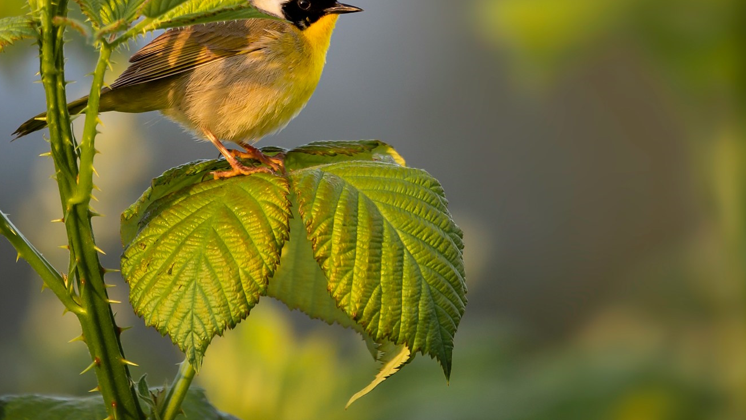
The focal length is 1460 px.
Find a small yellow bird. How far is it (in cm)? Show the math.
Position in the image: (231, 71)
Opposite edges: (17, 136), (359, 8)
Apparent span = sqrt((359 - 17)**2 + (136 - 8)**2) = 365 px
Real span ~ 12.2 cm
Distance = focal length * real span / apparent span = 1460 * 12.2 / 365 = 48.8 cm
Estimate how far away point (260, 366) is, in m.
0.715
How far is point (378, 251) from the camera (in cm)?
33.9
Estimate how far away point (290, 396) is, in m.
0.715
